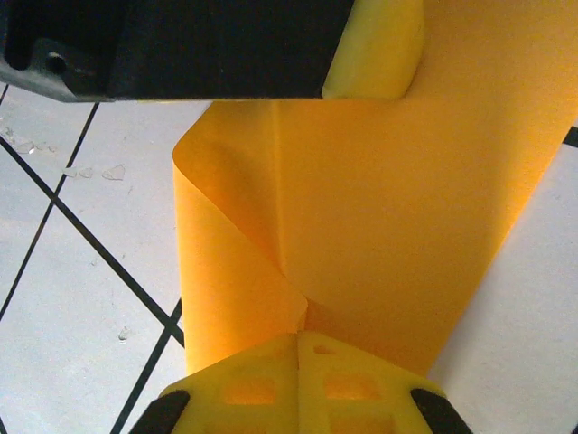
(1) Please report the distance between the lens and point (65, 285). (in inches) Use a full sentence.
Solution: The camera sees point (65, 285) at a depth of 6.2 inches.
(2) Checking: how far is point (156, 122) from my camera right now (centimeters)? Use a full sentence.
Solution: The distance from the camera to point (156, 122) is 14.2 centimeters.
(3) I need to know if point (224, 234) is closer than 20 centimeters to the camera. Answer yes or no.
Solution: yes
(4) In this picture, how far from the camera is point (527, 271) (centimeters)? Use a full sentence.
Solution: The distance between the lens and point (527, 271) is 7.5 centimeters.
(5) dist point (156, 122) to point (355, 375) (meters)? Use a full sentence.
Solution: The vector from point (156, 122) to point (355, 375) has a length of 0.120 meters.
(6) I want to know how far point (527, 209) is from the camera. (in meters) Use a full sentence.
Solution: The range from the camera to point (527, 209) is 0.076 meters.
